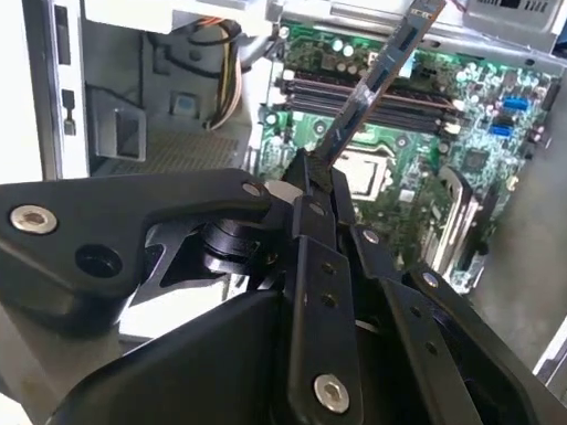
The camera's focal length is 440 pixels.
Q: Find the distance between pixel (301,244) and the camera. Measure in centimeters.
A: Around 10.0 centimeters
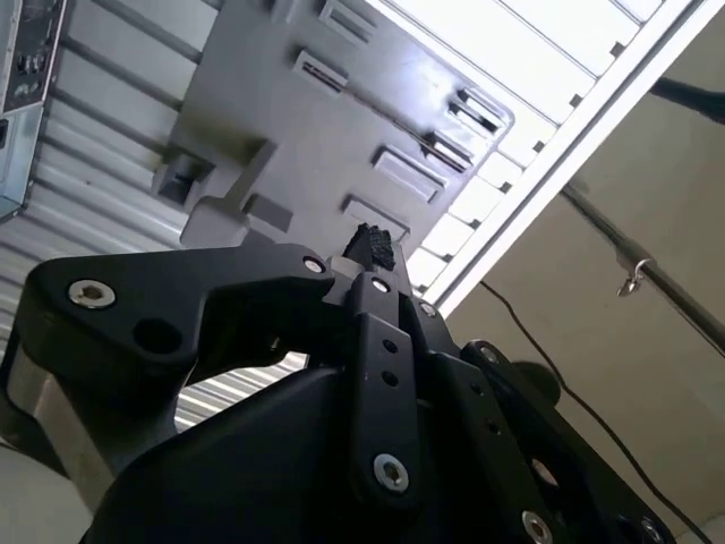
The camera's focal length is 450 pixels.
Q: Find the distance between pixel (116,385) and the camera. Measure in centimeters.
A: Around 6.5 centimeters
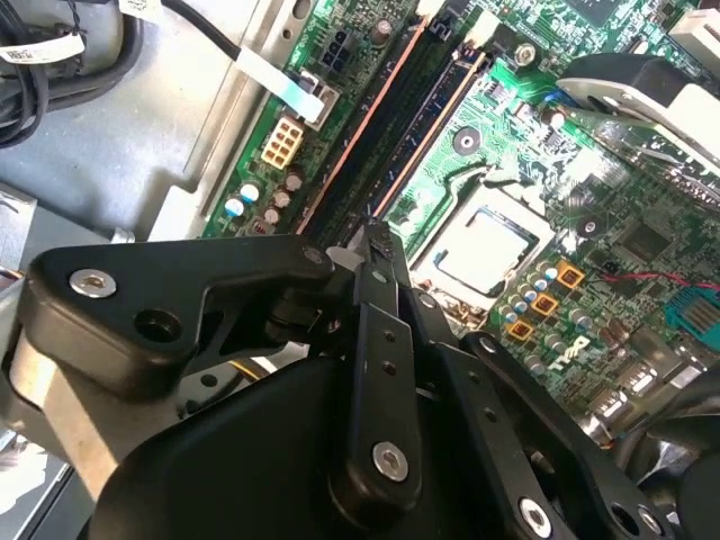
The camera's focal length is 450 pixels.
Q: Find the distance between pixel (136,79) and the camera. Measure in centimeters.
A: Around 19.2 centimeters
